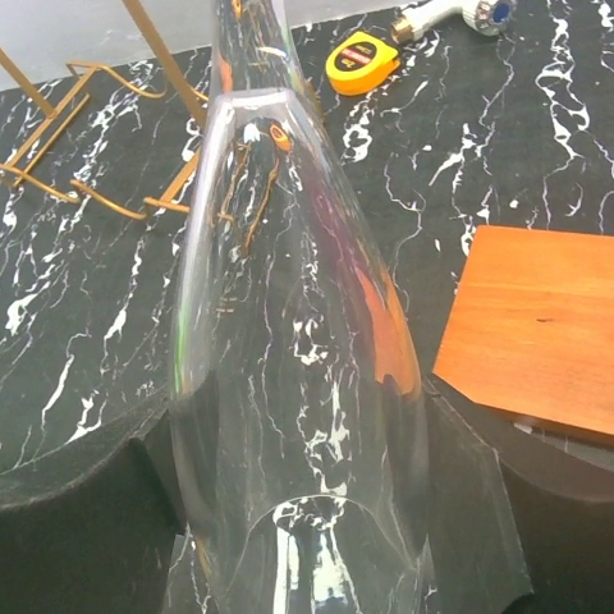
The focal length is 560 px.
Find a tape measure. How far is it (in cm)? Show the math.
Location: (361, 63)
Edge pixels: (335, 89), (383, 41)
Apparent size = sqrt((383 - 335)**2 + (89 - 41)**2) = 68 px
Real size ~ 6.0 cm
Distance from the camera = focal length * real size / apparent size = 560 * 6.0 / 68 = 49.4 cm
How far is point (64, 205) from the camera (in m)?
0.573
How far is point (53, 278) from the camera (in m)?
0.520
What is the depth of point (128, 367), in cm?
43.3
